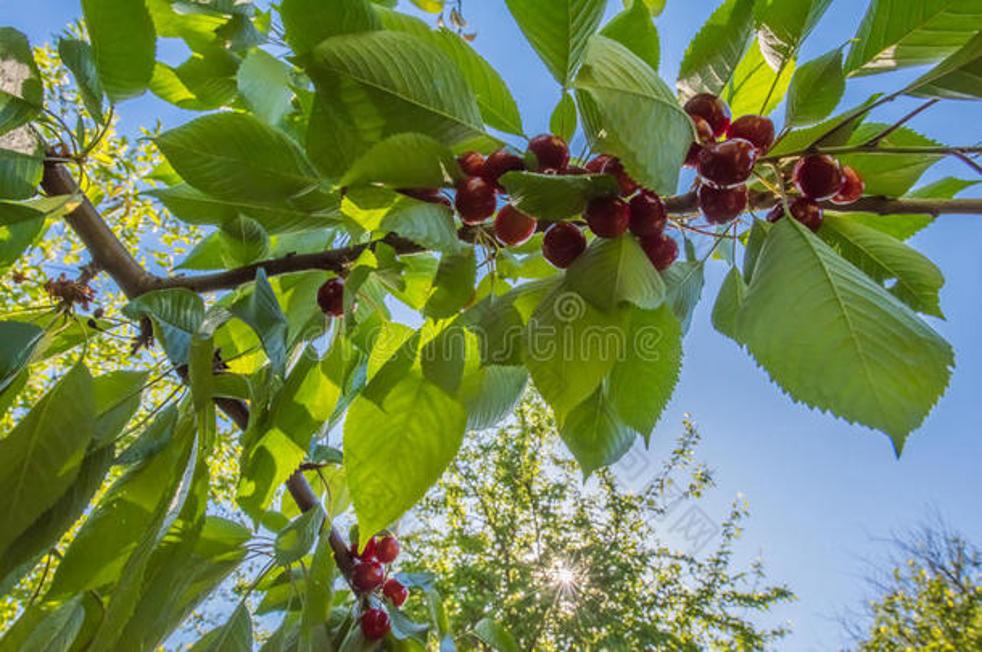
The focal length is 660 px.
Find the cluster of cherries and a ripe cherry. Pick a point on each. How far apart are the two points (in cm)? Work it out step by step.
Cluster of cherries: at (742, 160), depth ~ 26.6 cm
Ripe cherry: at (726, 161), depth ~ 26.6 cm
Difference across the image ~ 0.6 cm
Depth difference = 26.6 - 26.6 = 0.0 cm
Straight-line distance = sqrt(difference across the image**2 + depth difference**2) = sqrt(0.6**2 + 0.0**2) = 0.6 cm
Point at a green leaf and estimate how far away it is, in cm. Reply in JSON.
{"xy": [841, 337], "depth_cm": 21.1}
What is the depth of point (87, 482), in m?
0.355
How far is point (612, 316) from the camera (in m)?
0.253
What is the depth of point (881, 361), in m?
0.205
